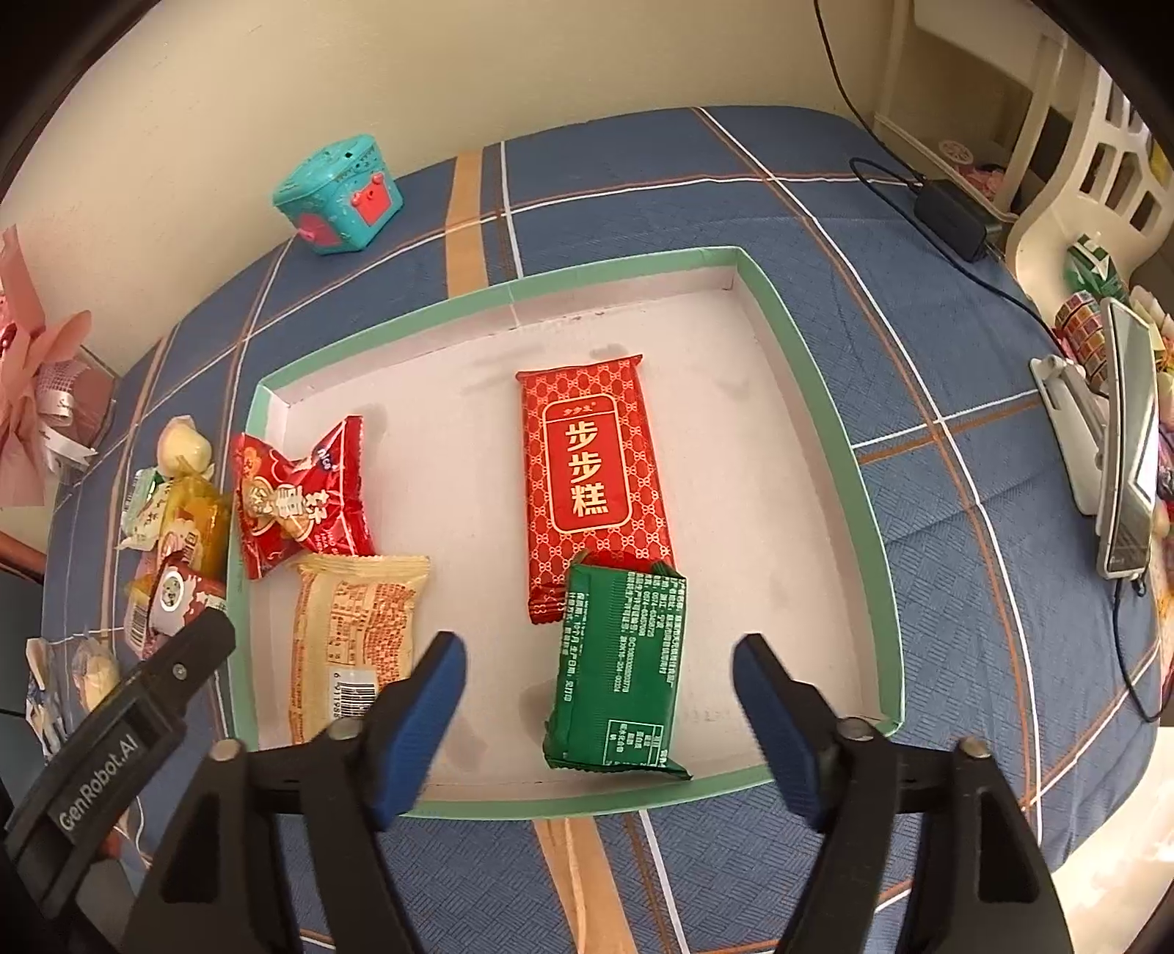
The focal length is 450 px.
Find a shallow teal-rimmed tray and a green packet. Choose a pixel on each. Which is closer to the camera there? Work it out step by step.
Shallow teal-rimmed tray: pixel (580, 310), depth ≈ 22.3 cm
Green packet: pixel (609, 720), depth ≈ 14.0 cm
Compare the depths: 14.0 < 22.3
Closer: green packet
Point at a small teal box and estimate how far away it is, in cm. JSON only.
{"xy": [340, 197], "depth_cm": 23.6}
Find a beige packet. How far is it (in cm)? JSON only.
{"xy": [352, 614], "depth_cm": 15.5}
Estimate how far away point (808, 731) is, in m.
0.070
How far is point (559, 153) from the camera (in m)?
0.290
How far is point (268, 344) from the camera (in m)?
0.264
